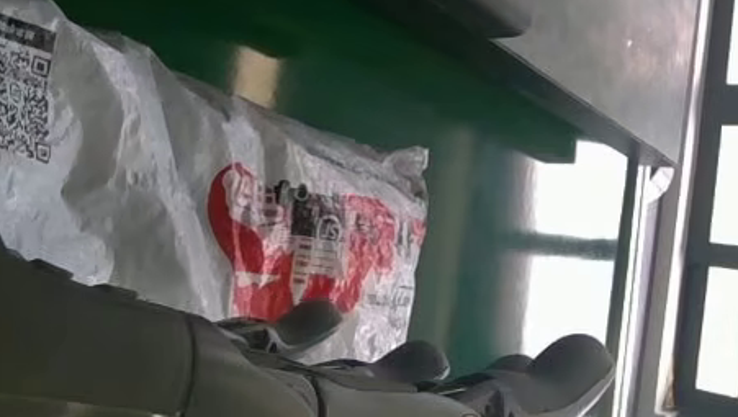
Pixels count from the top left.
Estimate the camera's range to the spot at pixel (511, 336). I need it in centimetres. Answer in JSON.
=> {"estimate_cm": 54.7}
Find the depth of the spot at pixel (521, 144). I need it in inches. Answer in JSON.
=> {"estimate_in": 21.0}
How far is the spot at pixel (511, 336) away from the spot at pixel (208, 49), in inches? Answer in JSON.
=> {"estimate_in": 13.2}
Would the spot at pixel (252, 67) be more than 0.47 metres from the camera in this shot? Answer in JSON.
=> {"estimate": false}
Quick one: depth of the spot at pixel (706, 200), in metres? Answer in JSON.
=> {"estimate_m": 2.476}
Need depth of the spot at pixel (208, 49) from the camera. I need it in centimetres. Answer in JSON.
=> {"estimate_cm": 32.4}
